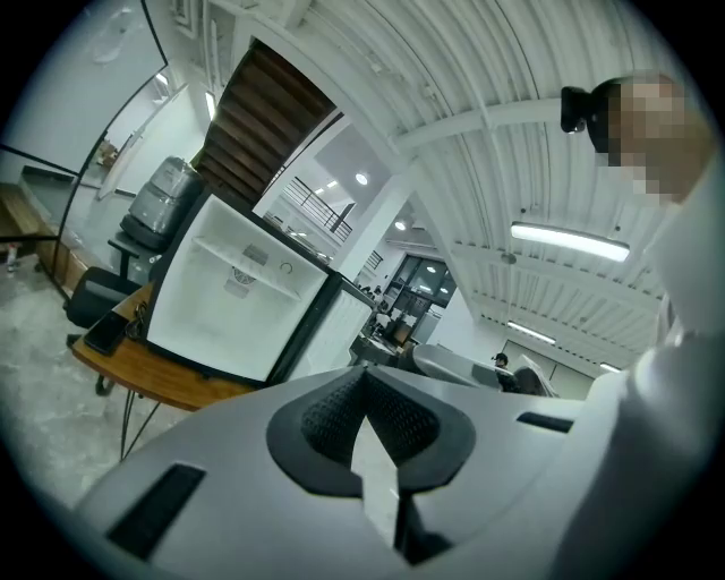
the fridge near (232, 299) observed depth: 55 centimeters
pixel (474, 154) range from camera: 120 centimeters
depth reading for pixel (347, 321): 69 centimeters
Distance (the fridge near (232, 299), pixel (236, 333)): 14 centimeters
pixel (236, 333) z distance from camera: 58 centimeters
